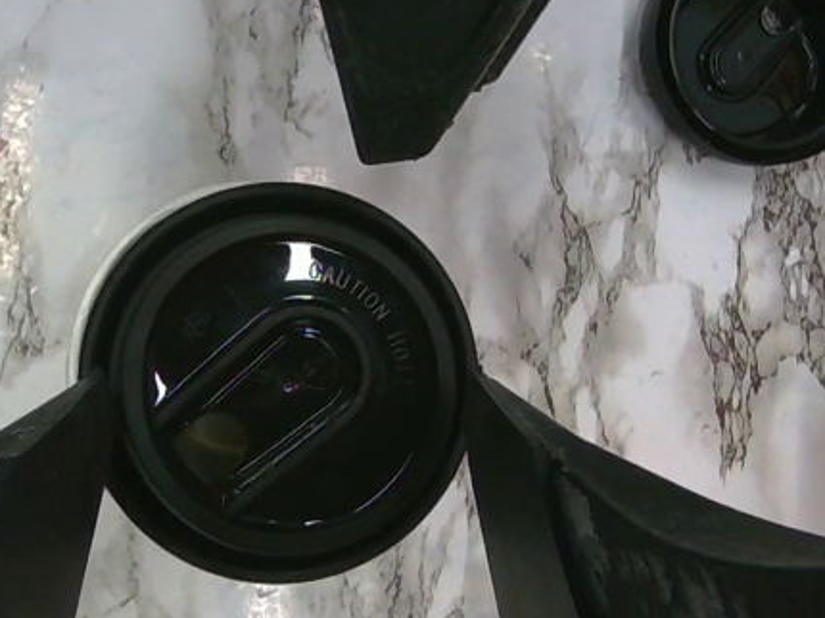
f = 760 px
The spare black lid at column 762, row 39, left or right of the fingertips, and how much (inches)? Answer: Right: 7.2 in
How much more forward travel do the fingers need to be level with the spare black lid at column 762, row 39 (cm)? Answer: Approx. 18.6 cm
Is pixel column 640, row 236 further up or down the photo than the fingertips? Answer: Up
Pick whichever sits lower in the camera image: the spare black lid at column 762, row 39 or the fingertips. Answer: The fingertips
